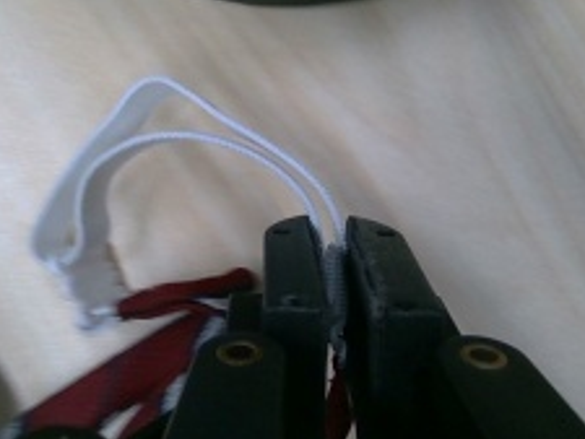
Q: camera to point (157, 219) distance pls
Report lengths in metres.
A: 0.132
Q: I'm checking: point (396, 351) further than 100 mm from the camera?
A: no
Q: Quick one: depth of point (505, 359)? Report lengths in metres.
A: 0.069
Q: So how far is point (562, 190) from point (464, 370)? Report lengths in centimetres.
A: 8.4
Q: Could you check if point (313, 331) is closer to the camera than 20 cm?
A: yes
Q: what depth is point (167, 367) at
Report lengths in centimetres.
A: 12.2
